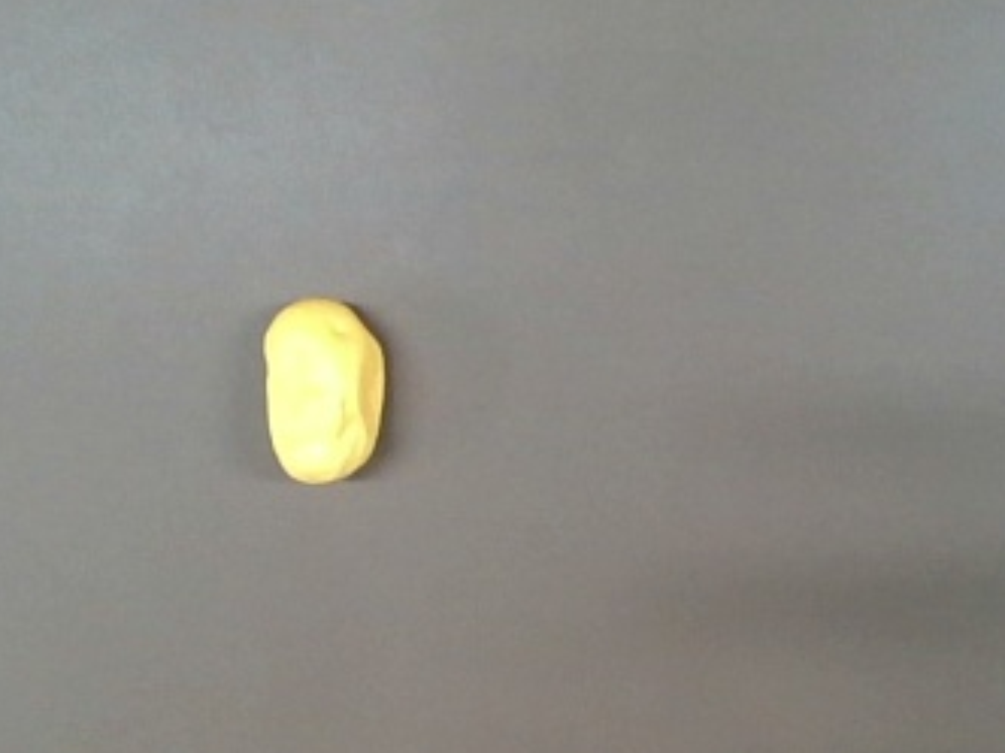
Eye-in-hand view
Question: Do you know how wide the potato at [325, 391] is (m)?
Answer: Around 0.061 m, I'd say.

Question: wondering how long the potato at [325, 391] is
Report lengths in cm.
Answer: close to 9.2 cm

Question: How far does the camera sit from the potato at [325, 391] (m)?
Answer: 0.579 m from the camera.

